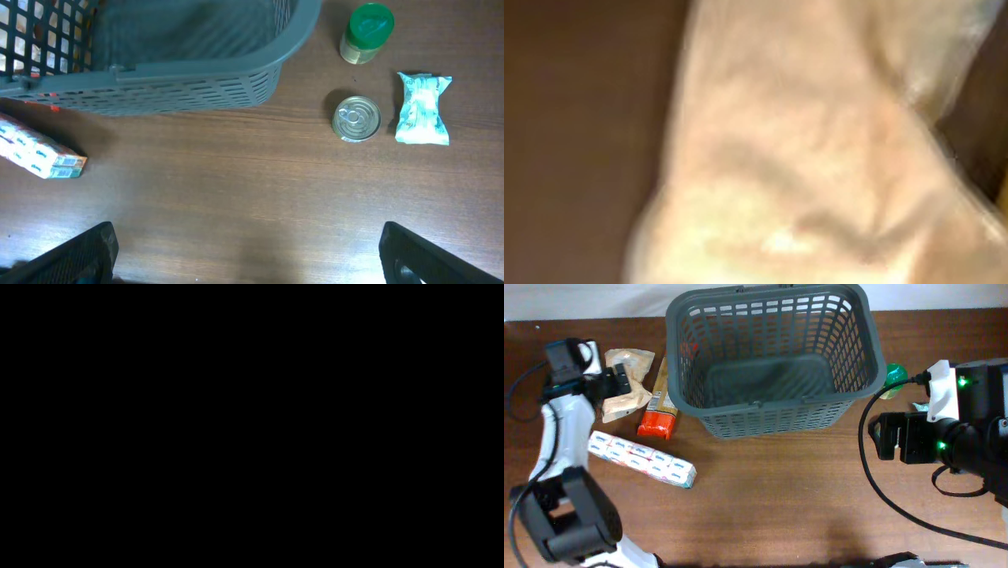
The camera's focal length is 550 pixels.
Q1. Give the depth of point (875, 223) relative to the camera. Reply in plain English.
A1. From the viewpoint of this photo, point (875, 223) is 20.7cm away.

Q2. please estimate depth for the bag near (826, 119)
Reply in plain English.
A2. The bag near (826, 119) sits 21.5cm from the camera.

Q3. I want to know how far point (642, 73) is from the camera. Reply in plain English.
A3. Measured from the camera, point (642, 73) is 24.9cm away.

Q4. Depth estimate for point (776, 48), please. Reply in plain English.
A4. The z-distance from the camera to point (776, 48) is 22.2cm.

Q5. So how far away from us is point (693, 35) in this picture? Reply in plain English.
A5. Measured from the camera, point (693, 35) is 23.0cm away.

